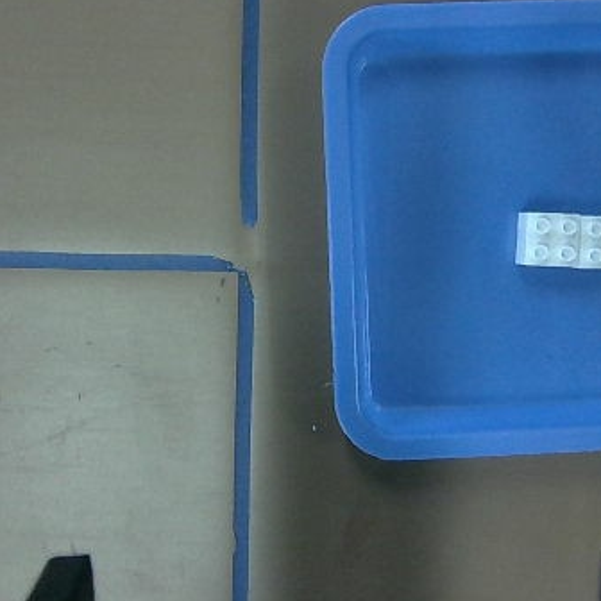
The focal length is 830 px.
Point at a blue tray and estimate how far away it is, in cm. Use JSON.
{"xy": [474, 113], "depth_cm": 51.1}
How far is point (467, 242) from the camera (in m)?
0.517
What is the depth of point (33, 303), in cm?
51.2
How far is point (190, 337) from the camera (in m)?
0.516
